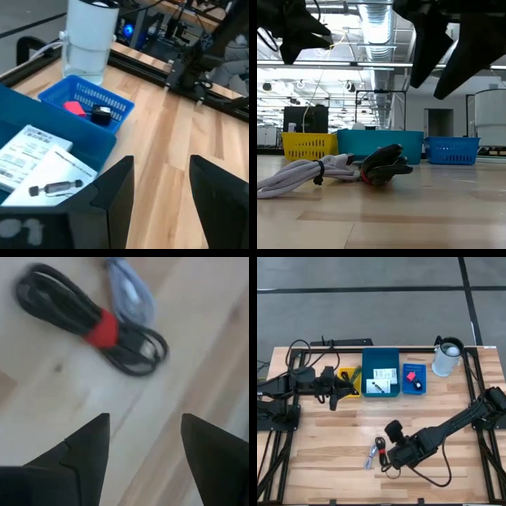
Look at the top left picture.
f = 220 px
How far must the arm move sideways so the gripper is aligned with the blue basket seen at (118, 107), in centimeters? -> left by 6.6 centimetres
